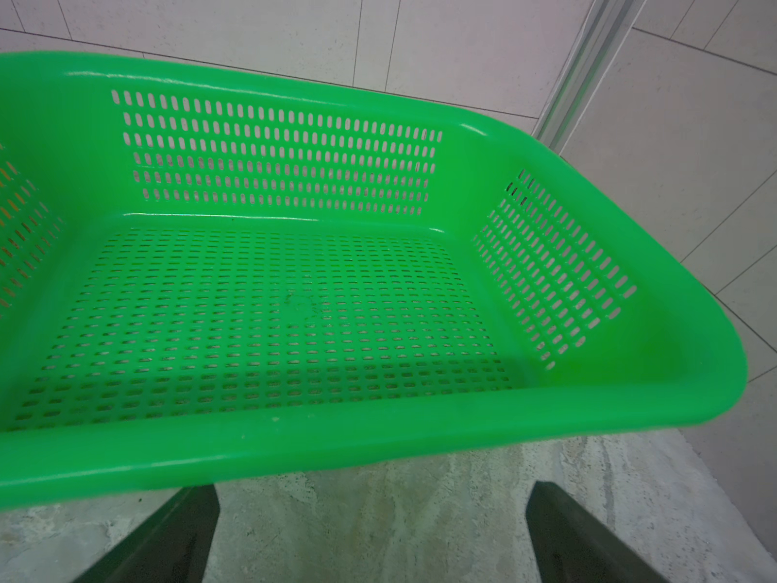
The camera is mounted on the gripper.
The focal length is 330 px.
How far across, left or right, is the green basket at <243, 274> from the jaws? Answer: left by 9.8 cm
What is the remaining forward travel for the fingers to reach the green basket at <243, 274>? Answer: approximately 17.0 cm
